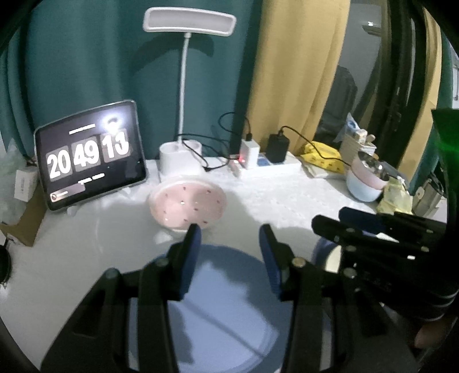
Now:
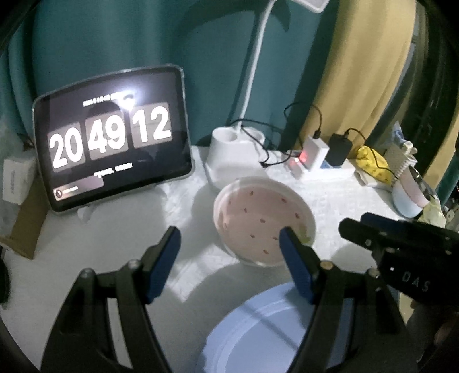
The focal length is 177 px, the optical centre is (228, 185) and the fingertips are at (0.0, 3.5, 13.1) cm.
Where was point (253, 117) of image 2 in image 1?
[191, 131]
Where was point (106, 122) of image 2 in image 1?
[85, 145]
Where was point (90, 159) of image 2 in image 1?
[75, 171]
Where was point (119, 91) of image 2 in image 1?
[93, 123]
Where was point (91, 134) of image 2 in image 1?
[75, 154]
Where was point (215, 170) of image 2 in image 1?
[165, 176]
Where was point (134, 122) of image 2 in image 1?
[104, 144]
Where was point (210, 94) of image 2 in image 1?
[158, 117]
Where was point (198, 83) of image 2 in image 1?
[149, 110]
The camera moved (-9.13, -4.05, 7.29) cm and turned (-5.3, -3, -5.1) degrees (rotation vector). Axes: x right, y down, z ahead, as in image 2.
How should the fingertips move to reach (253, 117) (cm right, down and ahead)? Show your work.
Same point in image 1: (191, 131)
Lens distortion: small
With the camera's turn undone = (191, 131) rotated by (5.3, 3, 5.1) degrees = (205, 110)
Disparity in x = 205 - 253 = -48 px
Pixels from centre = 205 - 228 = -23 px
Depth = (focal length * move right - pixels from centre * move ahead) / disparity = (177 * (-9.13) - (-23) * 7.29) / (-48) = (-1616.01 - (-167.67)) / (-48) = -1448.34 / (-48) = 30.2 cm
Right of the camera ≈ 4.6 cm
Down from the camera ≈ -12.3 cm
From the fingertips = (right, down, depth) - fingertips = (4.6, -12.3, 30.2) - (0.0, 3.5, 13.1) = (4.6, -15.8, 17.1) cm
Between the fingers? no
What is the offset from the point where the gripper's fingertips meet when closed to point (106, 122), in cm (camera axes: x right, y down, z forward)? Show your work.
Same point in image 1: (85, 145)
Lens distortion: too large to triangulate
Depth ≈ 18.8 cm
Right of the camera ≈ -16.6 cm
Down from the camera ≈ -8.7 cm
From the fingertips = (right, down, depth) - fingertips = (-16.6, -8.7, 18.8) - (0.0, 3.5, 13.1) = (-16.6, -12.2, 5.7) cm
Between the fingers? no
